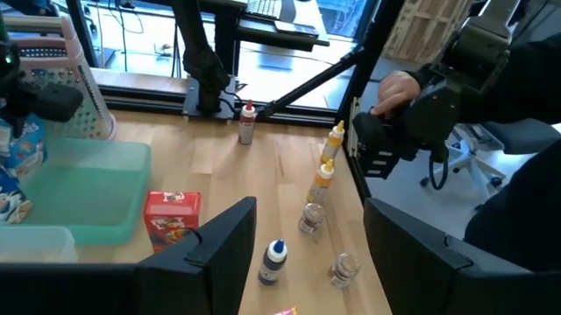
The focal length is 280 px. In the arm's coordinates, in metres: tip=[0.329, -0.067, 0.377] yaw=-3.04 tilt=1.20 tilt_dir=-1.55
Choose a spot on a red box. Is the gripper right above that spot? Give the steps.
Red box: pixel (173, 220)
Going straight down, the gripper lands: below the picture
Error right in the picture ≈ -0.113 m
Error up in the picture ≈ 0.171 m
Picture right, in the arm's axes = (cos(yaw), sin(yaw)) = (cos(-3.04), sin(-3.04)) = (-0.995, -0.101)
Picture up, in the arm's axes = (-sin(yaw), cos(yaw)) = (0.101, -0.995)
Move = error right × picture right + error up × picture up = -0.113 × (-0.995, -0.101) + 0.171 × (0.101, -0.995) = (0.130, -0.159) m
Target = tip + move = (0.329, -0.067) + (0.130, -0.159) = (0.459, -0.226) m
Length of the move = √(0.130² + (-0.159)²) = 0.205 m
Lined up (within 0.02 m)? 0.205 ≥ 0.02, so no
